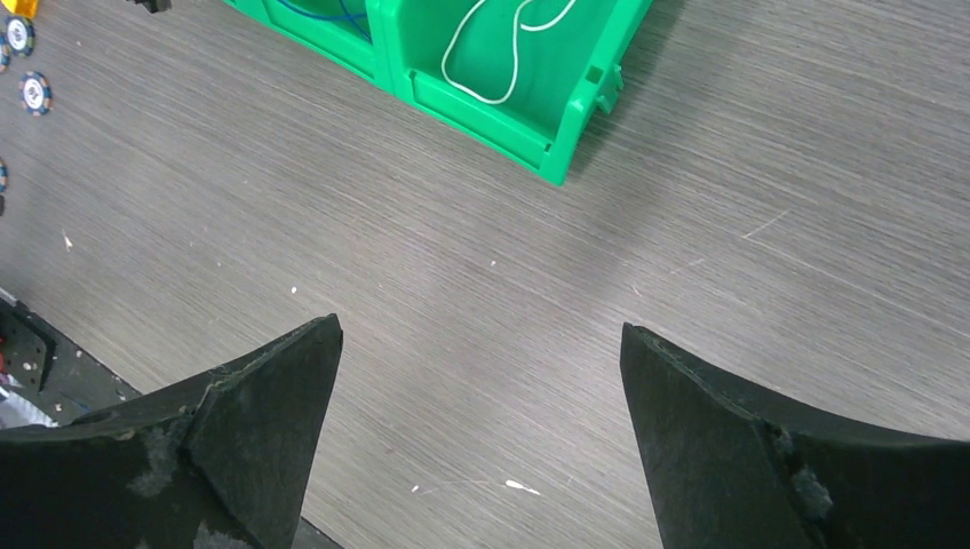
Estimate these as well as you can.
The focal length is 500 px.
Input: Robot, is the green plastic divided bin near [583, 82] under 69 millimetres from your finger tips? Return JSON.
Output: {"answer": false}
